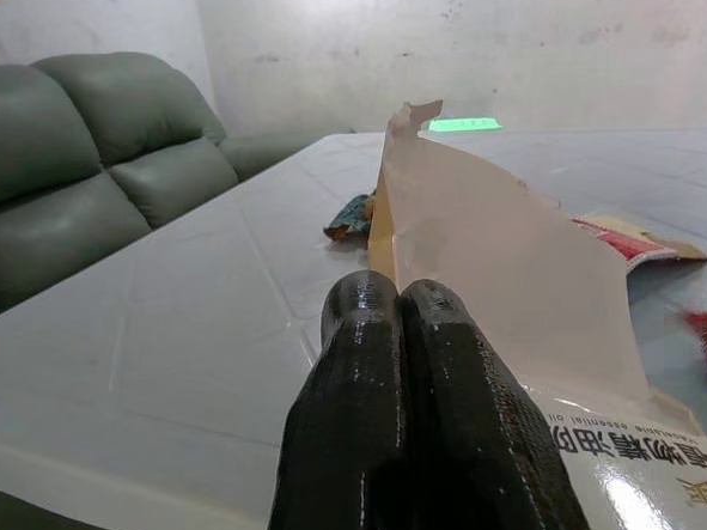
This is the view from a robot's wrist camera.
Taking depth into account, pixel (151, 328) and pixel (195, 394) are 9.2 centimetres apart.
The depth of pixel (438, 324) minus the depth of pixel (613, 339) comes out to -8.5 centimetres.
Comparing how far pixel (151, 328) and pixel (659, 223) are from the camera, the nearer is pixel (151, 328).
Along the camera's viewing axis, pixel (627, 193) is 49.3 centimetres out.
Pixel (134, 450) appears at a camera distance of 23.1 centimetres.
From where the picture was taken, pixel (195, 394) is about 26.5 centimetres away.
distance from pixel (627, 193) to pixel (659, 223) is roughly 9.1 centimetres
